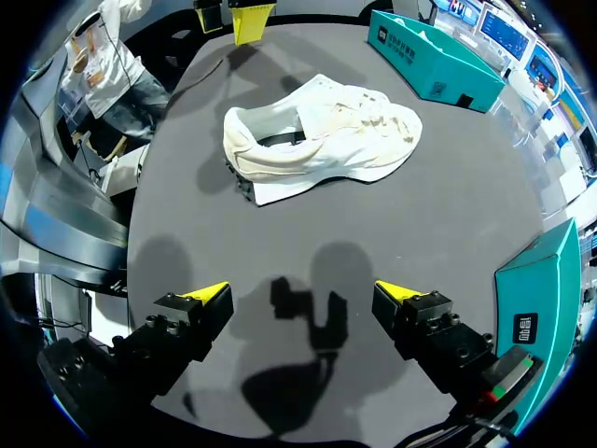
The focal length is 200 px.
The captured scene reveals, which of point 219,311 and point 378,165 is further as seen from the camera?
point 378,165

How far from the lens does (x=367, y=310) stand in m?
0.21

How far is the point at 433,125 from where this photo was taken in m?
0.31

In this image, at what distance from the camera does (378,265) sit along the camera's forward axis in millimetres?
226

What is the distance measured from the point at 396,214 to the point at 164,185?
0.37 meters

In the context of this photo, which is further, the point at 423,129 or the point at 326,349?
the point at 423,129

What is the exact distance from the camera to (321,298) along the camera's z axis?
0.707 feet

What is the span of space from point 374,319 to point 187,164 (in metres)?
0.36

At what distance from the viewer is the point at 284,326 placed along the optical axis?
204mm

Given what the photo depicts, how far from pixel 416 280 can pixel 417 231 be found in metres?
0.07

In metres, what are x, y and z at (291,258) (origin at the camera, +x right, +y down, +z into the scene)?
(-0.014, 0.052, 0.233)

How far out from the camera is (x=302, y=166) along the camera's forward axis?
0.693ft

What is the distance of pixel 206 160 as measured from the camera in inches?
11.40

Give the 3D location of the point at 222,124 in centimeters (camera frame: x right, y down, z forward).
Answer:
(-14.8, -16.7, 31.7)

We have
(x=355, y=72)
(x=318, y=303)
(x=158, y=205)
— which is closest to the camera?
(x=318, y=303)

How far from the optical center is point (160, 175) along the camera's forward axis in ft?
0.94

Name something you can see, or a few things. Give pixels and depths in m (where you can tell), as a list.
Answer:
- shoebox wall [546, 299]
- shoe [317, 140]: 0.187 m

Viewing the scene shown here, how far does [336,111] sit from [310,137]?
0.04 meters
